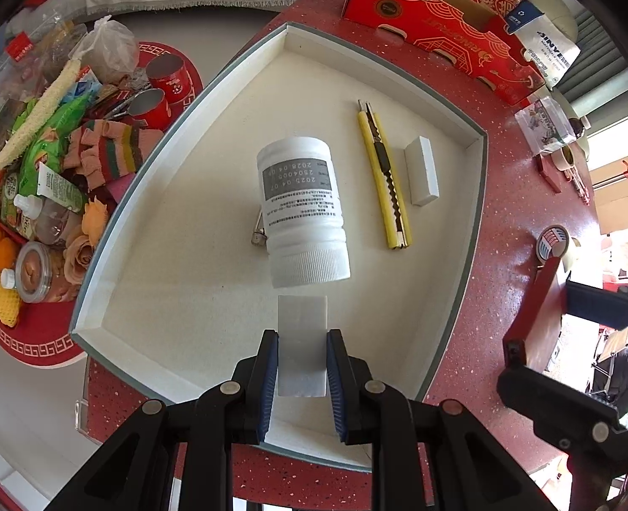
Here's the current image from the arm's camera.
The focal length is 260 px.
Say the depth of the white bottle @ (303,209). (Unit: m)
0.110
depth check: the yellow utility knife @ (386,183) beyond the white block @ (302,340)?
Yes
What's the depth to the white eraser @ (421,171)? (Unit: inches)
6.7
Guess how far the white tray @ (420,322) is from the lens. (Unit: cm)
17.1
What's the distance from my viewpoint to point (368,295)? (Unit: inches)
6.6
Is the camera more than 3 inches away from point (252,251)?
Yes
